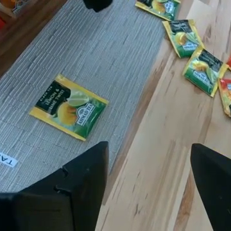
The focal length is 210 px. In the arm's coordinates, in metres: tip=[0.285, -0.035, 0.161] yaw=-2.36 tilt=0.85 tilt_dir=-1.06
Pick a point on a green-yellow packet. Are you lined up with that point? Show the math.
Green-yellow packet: at (68, 107)
Going straight down, the gripper lands at: (106, 191)
Offset right in the image ≈ -0.056 m
Offset up in the image ≈ 0.098 m
Image right, in the arm's axes = (cos(yaw), sin(yaw)) = (cos(-2.36), sin(-2.36)) = (-0.710, -0.704)
Image up, in the arm's axes = (-sin(yaw), cos(yaw)) = (0.704, -0.710)
Move = offset right · image right + offset up · image up = -0.056 · (-0.710, -0.704) + 0.098 · (0.704, -0.710) = (0.109, -0.030) m
Target = tip + move = (0.285, -0.035) + (0.109, -0.030) = (0.394, -0.065) m
Distance to move = √(0.109² + (-0.030)²) = 0.113 m
Lined up (within 0.02 m)? 0.113 ≥ 0.02, so no
